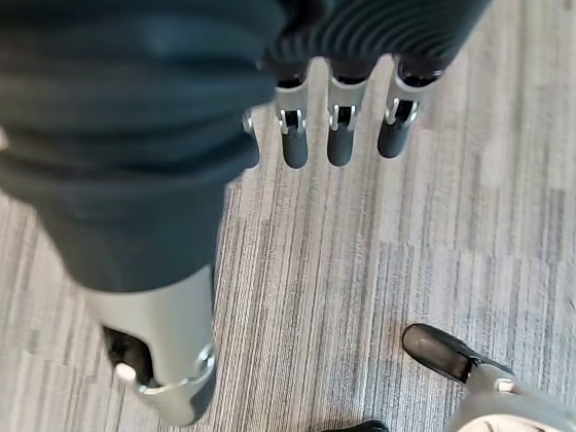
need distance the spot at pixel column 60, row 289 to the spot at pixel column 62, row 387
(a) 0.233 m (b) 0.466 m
a
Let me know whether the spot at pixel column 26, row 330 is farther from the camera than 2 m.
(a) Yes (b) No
b
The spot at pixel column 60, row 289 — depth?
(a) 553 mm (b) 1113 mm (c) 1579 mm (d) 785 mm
d
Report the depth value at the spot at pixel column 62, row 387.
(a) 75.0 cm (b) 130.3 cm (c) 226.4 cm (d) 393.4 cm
a
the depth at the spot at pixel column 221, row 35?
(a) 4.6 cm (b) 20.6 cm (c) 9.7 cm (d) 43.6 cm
a
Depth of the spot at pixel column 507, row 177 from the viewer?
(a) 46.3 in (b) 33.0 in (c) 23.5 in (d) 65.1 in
c
